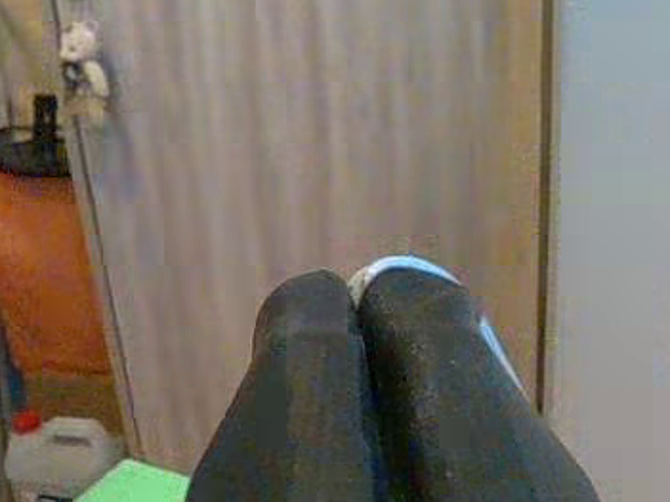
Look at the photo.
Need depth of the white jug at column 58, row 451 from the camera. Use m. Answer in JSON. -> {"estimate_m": 1.007}
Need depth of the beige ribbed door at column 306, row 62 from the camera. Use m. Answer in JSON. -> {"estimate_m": 0.745}
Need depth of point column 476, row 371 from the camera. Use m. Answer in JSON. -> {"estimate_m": 0.071}
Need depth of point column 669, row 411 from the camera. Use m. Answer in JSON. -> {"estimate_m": 0.663}
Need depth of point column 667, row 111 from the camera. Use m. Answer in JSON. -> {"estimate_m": 0.569}
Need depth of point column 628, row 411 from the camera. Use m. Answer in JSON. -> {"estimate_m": 0.670}
